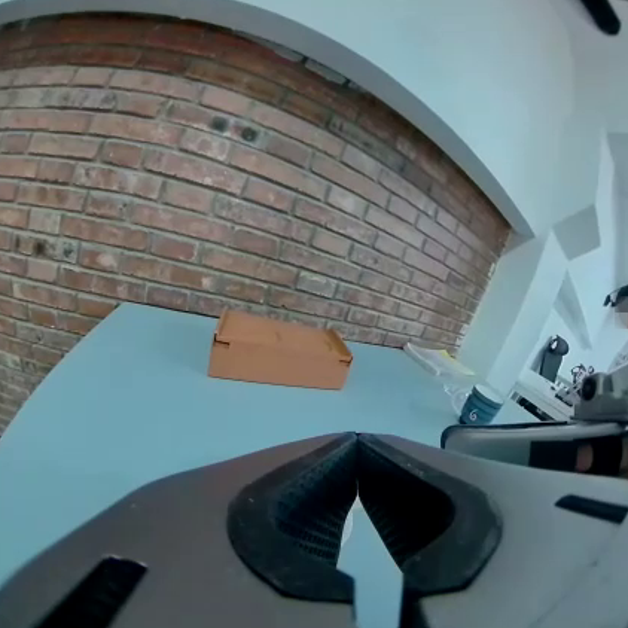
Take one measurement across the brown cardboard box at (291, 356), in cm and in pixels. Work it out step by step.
Actual size ≈ 23.2 cm
Edge pixels: (213, 341), (349, 368)
Apparent size = √((349 − 213)² + (368 − 341)²) = 139 px
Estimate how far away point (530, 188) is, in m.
0.618
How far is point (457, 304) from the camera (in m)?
0.879
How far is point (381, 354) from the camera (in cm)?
69.0
